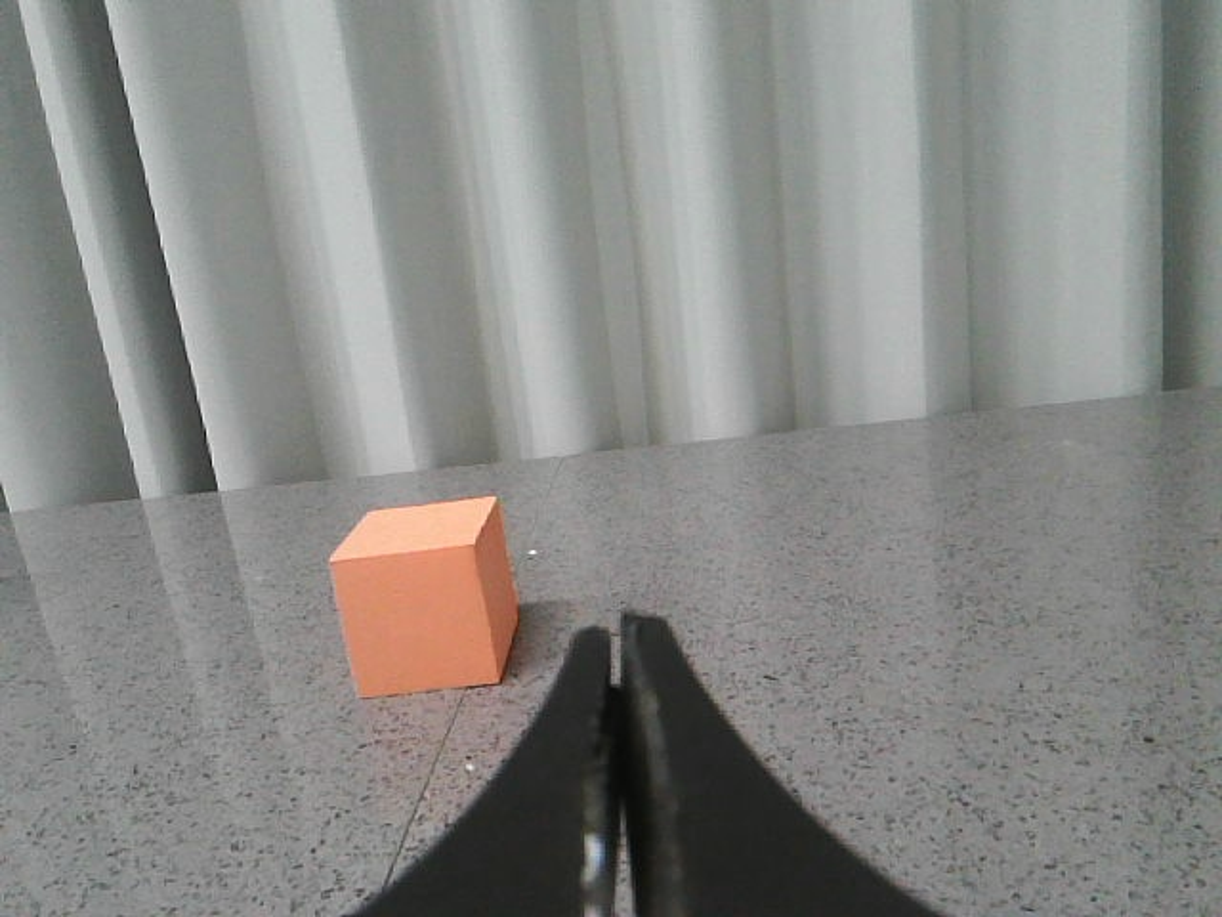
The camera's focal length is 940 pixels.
The camera is separated from the tabletop at (x=478, y=734) by 0.354 metres.
The estimated width of the orange block at (x=426, y=595) is 0.080 metres.
